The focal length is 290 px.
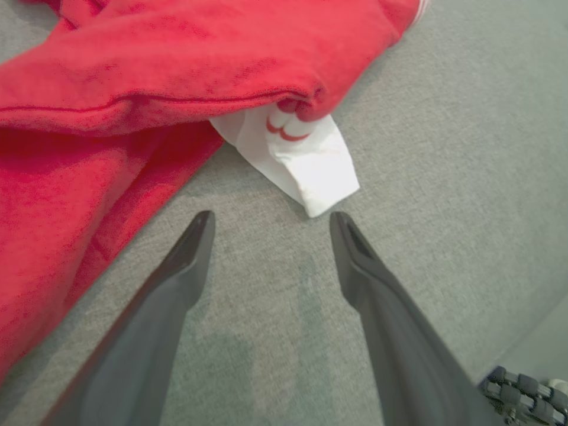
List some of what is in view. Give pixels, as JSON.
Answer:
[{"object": "shoe", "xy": [565, 404]}, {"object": "white sleeve", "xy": [299, 160]}]

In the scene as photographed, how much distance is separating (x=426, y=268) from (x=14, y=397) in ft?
0.631

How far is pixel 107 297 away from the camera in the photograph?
0.106 m

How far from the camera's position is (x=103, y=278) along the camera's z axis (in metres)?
0.108

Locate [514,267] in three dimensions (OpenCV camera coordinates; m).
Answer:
(0.151, 0.036, 0.197)

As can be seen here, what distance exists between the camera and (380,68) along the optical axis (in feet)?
0.661

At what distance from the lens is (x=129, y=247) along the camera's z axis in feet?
0.372

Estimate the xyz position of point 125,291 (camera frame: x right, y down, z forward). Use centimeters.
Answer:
(-6.1, 3.0, 10.7)

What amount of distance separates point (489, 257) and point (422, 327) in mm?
158

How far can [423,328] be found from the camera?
6.7cm

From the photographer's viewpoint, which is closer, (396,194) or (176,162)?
(176,162)

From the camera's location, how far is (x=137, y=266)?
111 millimetres

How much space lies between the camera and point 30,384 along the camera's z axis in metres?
0.091

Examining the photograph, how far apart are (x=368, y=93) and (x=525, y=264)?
0.512ft

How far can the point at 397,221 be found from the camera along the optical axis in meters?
0.173

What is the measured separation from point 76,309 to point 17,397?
32 millimetres

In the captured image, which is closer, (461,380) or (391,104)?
(461,380)

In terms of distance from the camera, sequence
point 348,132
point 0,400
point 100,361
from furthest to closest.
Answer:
point 348,132, point 0,400, point 100,361
